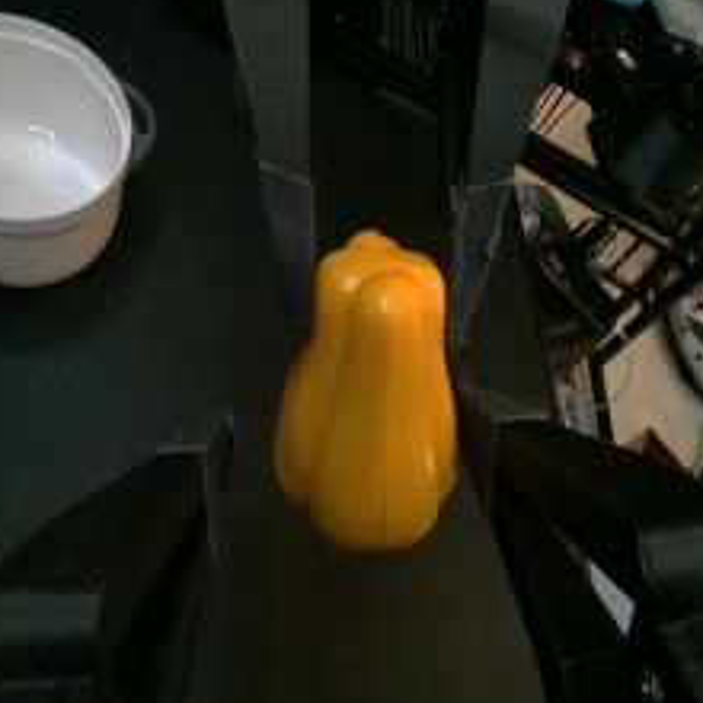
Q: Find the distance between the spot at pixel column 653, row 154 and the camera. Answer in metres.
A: 0.643m or so.
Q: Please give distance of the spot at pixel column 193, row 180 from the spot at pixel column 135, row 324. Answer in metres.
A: Approximately 0.111m.
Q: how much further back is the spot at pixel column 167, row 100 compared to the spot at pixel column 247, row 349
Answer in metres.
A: The spot at pixel column 167, row 100 is 0.063m farther back.
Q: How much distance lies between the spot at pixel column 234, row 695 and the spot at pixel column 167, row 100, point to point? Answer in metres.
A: Looks like 0.343m.
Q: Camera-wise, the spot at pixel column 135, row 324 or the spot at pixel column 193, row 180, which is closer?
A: The spot at pixel column 135, row 324.
